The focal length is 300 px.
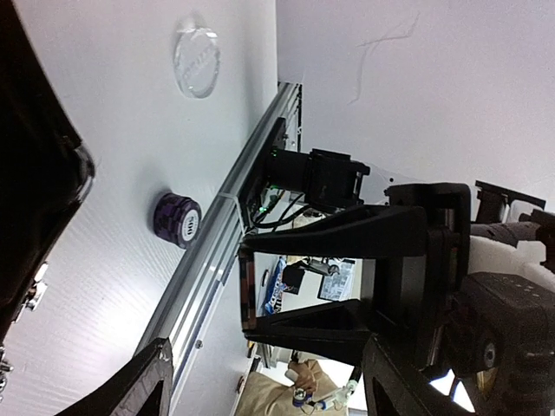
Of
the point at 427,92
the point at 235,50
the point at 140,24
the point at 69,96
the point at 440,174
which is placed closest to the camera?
the point at 69,96

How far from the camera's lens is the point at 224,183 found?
0.356 m

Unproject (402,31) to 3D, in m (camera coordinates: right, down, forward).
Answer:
(0.219, -0.280, 0.393)

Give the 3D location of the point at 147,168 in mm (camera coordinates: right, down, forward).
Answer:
(-89, -25, 203)

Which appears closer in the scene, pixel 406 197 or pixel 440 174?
pixel 406 197

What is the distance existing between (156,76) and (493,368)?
9.30 inches

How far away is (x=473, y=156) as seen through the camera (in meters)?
0.518

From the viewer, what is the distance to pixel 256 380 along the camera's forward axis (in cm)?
85.9

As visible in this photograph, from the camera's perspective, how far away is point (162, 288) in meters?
0.253

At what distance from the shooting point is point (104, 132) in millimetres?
152

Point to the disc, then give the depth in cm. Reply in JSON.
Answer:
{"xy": [199, 62], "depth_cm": 22.4}

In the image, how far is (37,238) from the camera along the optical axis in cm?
8.3

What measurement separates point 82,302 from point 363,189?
1.186 feet

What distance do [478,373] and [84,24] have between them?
0.224m

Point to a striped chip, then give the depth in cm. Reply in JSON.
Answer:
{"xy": [247, 290], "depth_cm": 12.1}

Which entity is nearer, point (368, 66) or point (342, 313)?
point (342, 313)

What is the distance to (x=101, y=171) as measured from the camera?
158mm

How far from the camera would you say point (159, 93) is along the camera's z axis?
0.635 feet

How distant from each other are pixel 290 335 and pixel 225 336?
0.367 metres
